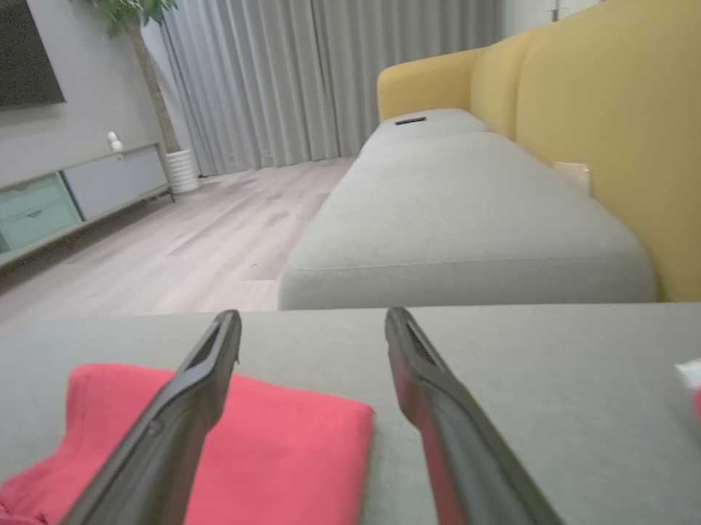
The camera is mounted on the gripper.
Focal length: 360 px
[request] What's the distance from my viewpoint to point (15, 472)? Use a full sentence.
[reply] Point (15, 472) is at a depth of 0.219 m.
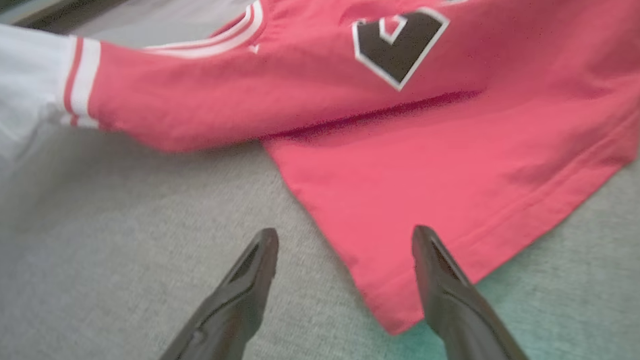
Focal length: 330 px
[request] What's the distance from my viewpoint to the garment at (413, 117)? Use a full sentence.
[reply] The garment at (413, 117) is at a depth of 0.196 m.
